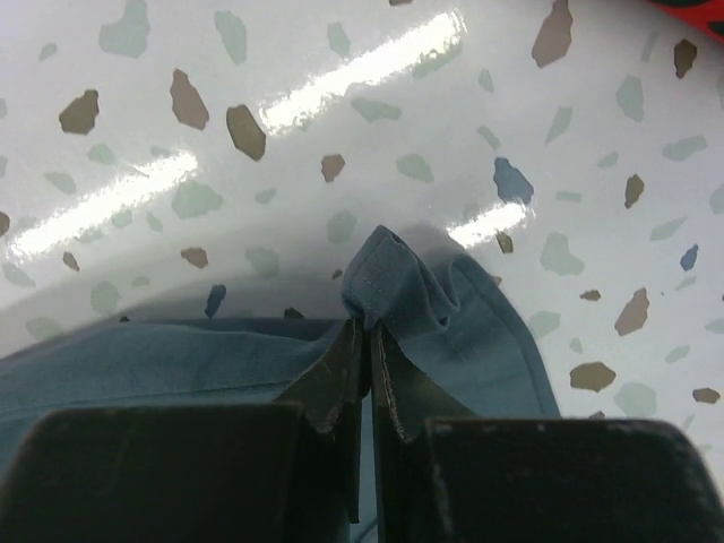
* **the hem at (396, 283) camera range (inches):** 6.2
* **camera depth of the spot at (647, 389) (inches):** 8.1
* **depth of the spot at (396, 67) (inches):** 6.2
